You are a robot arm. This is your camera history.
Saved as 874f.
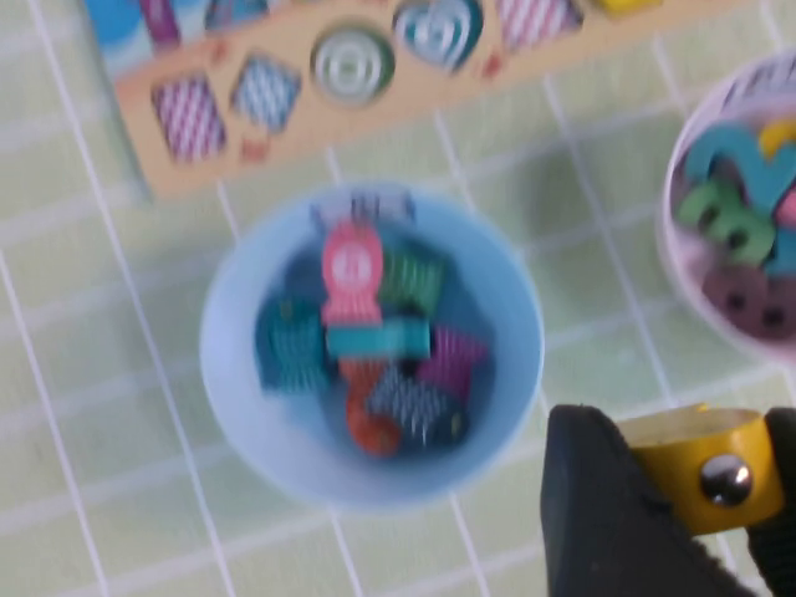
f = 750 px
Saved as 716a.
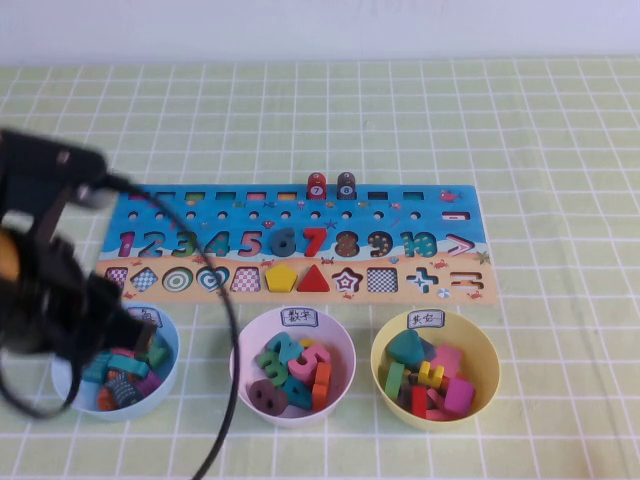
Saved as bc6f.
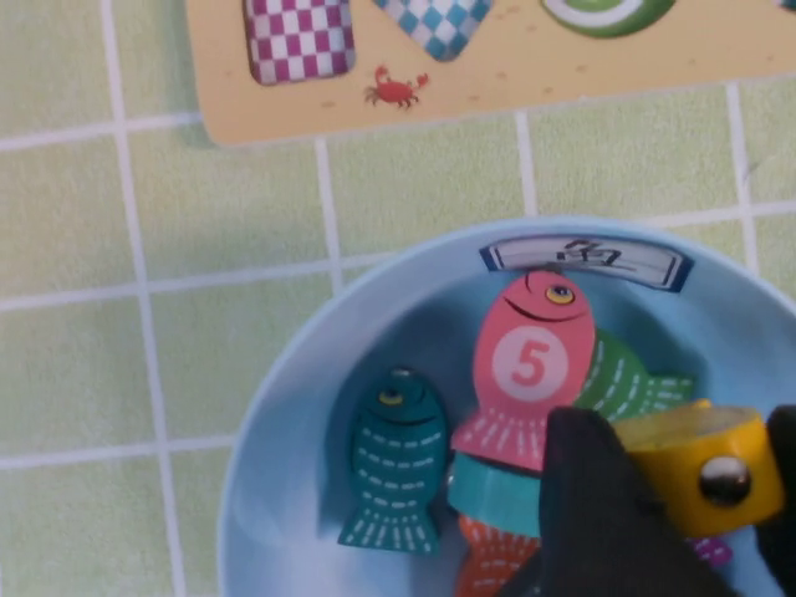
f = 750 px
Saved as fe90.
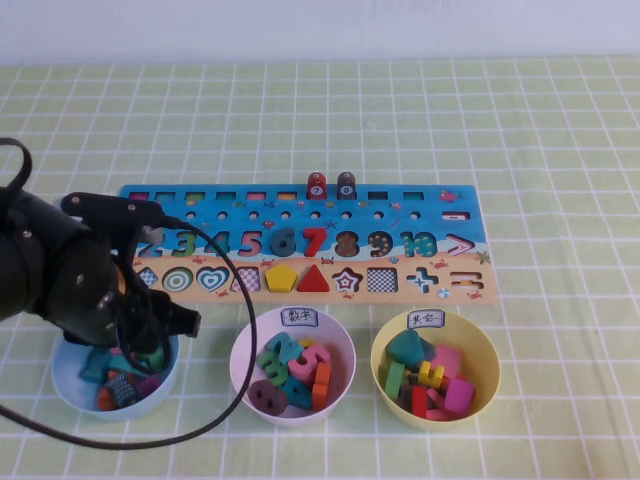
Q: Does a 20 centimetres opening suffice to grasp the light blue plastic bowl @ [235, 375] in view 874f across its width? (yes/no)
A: Yes
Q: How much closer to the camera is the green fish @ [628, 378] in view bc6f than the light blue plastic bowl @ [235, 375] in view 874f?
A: 11.8 centimetres
